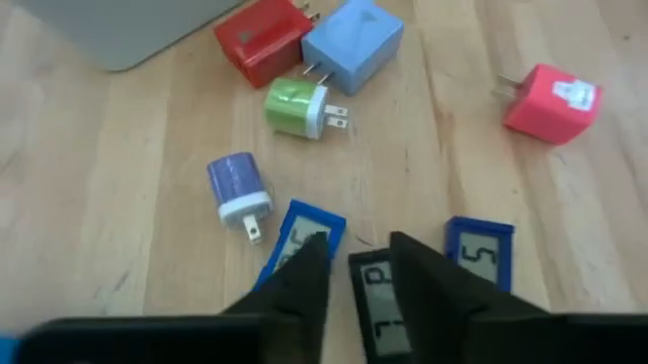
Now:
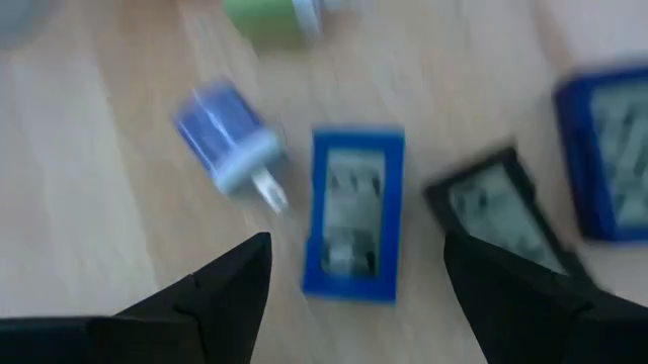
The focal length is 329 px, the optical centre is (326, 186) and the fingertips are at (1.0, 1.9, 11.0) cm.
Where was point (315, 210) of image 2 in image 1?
[275, 250]
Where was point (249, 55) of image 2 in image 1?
[268, 137]
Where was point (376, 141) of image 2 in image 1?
[328, 218]
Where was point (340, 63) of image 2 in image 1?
[325, 161]
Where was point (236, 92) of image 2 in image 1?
[252, 161]
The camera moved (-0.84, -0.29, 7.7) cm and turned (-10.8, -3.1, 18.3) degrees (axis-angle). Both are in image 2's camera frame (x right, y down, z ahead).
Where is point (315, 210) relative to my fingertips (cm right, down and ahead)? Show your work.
Match in image 1: (275, 250)
Lens distortion: small, but the point shifts too little to triangulate reliably
Depth ≈ 14.0 cm
Right of the camera = (x − centre x) × depth ÷ focal length = (315 − 326) × 14.0 ÷ 329 = -0.5 cm
Down from the camera = (y − centre y) × depth ÷ focal length = (210 − 186) × 14.0 ÷ 329 = 1.0 cm
From the fingertips = (right, down, depth) − fingertips = (-0.5, 1.0, 14.0) − (1.0, 1.9, 11.0) = (-1.5, -0.9, 3.0) cm
Between the fingers? no
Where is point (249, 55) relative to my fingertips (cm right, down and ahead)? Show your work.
Match in image 1: (268, 137)
Lens distortion: small
With the camera's turn undone = (268, 137) rotated by (10.8, 3.1, -18.3) degrees = (261, 92)
Disparity in y = 92 − 55 = 37 px
Pixels from centre = 92 − 186 = -94 px
Depth = (focal length × move down − pixels from centre × move ahead) ÷ disparity = (329 × (-0.29) − (-94) × 7.7) ÷ 37 = (-95.41 − (-723.8)) ÷ 37 = 628.39 ÷ 37 = 17.0 cm
Right of the camera = (x − centre x) × depth ÷ focal length = (249 − 326) × 17.0 ÷ 329 = -4.0 cm
Down from the camera = (y − centre y) × depth ÷ focal length = (55 − 186) × 17.0 ÷ 329 = -6.8 cm
From the fingertips = (right, down, depth) − fingertips = (-4.0, -6.8, 17.0) − (1.0, 1.9, 11.0) = (-5.0, -8.7, 6.0) cm
Between the fingers? no
